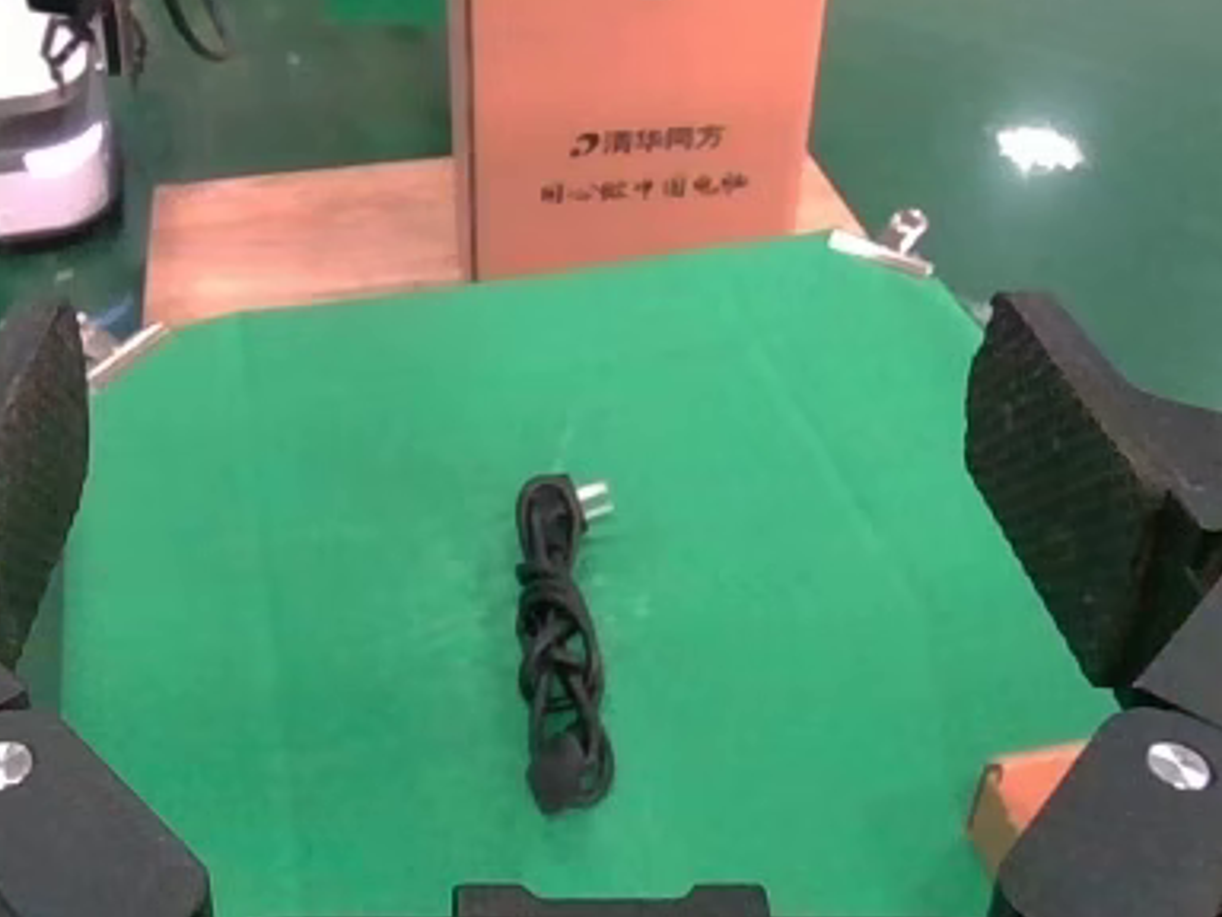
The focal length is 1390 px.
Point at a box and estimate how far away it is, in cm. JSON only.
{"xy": [641, 93], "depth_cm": 160.7}
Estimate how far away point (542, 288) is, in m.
0.98
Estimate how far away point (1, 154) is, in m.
2.25
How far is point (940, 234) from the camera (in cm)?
214.2
